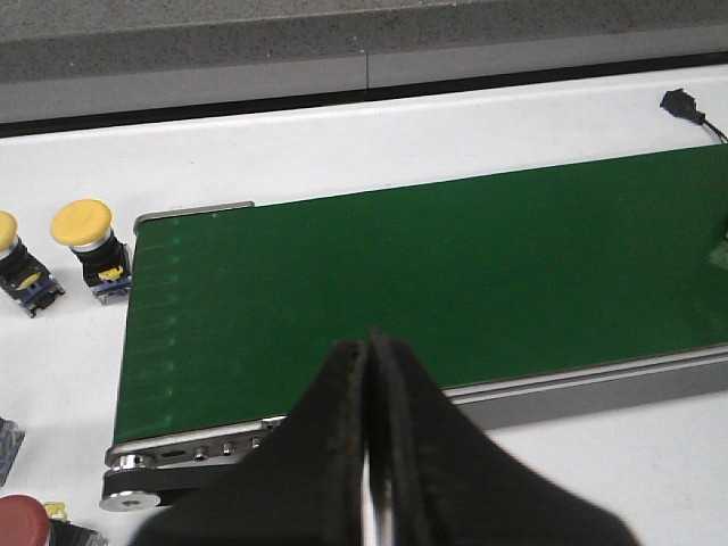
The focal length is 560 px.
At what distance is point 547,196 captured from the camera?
37.8 centimetres

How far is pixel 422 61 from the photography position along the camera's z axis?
53.6 centimetres

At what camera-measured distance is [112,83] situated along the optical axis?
1.656ft

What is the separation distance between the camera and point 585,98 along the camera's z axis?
55.0cm

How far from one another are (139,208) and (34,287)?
0.107 metres

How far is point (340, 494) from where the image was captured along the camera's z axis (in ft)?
0.212

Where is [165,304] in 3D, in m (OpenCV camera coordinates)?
(-0.118, 0.033, 0.332)

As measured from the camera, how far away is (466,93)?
0.558m

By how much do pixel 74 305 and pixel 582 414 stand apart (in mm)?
362

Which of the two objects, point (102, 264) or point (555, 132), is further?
point (555, 132)

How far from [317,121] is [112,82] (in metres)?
0.186

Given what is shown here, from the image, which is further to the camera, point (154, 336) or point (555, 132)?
point (555, 132)

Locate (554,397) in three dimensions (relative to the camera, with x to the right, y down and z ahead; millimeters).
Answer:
(110, 87, 326)

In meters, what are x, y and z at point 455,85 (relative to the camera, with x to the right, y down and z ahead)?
(0.091, -0.164, 0.565)

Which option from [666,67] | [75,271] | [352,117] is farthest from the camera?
[666,67]

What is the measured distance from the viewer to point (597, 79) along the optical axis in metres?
0.567

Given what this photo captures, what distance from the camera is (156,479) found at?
0.272 meters

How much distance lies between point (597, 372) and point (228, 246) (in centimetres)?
23.1

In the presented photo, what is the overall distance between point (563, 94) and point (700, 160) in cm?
18.5

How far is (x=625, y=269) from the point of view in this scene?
34.1 cm

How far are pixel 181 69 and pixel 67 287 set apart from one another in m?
0.214

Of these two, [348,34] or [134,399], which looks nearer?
[134,399]

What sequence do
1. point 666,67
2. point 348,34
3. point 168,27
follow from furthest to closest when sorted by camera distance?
point 666,67
point 348,34
point 168,27
